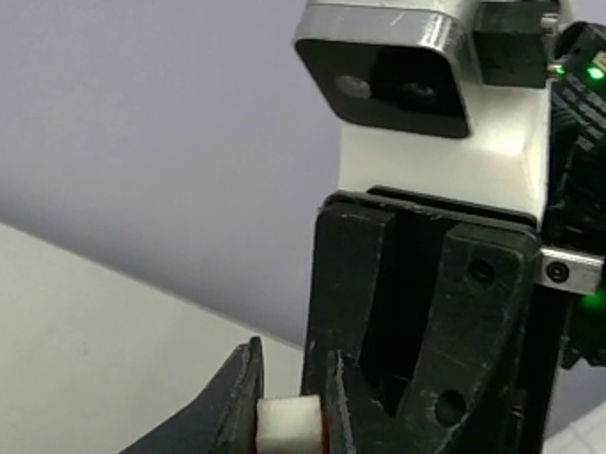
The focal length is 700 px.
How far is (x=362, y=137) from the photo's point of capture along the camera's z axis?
0.19 m

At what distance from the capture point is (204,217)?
2.582 ft

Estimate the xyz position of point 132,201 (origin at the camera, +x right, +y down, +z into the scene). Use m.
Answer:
(-0.192, -0.028, 0.795)

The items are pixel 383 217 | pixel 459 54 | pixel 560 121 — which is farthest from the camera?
pixel 560 121

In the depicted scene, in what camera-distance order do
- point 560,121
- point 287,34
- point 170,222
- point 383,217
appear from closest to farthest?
point 383,217 < point 560,121 < point 287,34 < point 170,222

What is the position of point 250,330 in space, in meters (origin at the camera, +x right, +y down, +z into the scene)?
(-0.060, 0.120, 0.798)

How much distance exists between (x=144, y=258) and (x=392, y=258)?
2.263 feet

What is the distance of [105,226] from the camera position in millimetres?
820

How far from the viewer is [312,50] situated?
6.45 inches

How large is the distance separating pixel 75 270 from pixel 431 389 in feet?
2.24

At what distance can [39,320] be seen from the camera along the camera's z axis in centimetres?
70.3

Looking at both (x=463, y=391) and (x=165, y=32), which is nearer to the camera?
(x=463, y=391)

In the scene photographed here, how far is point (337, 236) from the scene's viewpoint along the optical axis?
17.5 centimetres

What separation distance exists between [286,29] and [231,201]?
7.80 inches

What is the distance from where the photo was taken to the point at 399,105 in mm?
171

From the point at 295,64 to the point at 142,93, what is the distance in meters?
0.16

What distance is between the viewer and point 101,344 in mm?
705

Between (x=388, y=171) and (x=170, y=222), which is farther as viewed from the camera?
(x=170, y=222)

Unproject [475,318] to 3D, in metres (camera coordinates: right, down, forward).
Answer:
(0.040, 0.021, 0.158)

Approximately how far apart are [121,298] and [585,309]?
58.1cm

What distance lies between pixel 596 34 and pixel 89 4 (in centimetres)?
57.6

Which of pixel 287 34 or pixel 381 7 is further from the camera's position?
pixel 287 34

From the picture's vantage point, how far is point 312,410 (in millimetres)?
114
